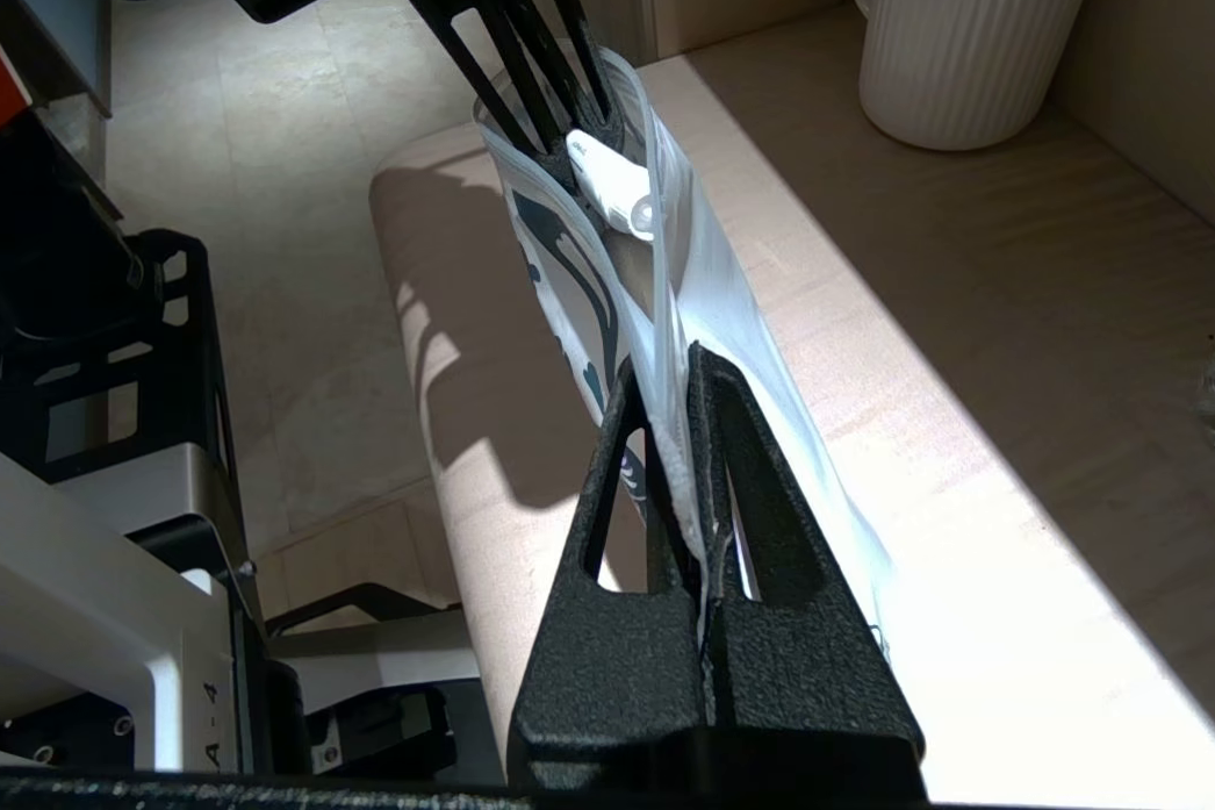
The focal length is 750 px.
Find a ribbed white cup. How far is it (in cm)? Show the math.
Position in the image: (965, 55)
Edge pixels: (861, 62), (1058, 62)
Size in the image = 1058 - 861 = 197 px
True size ≈ 8.9 cm
Depth = focal length · true size / size in the image = 750 · 8.9 / 197 = 33.9 cm
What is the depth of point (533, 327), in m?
0.347
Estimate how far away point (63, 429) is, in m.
0.488
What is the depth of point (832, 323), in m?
0.326
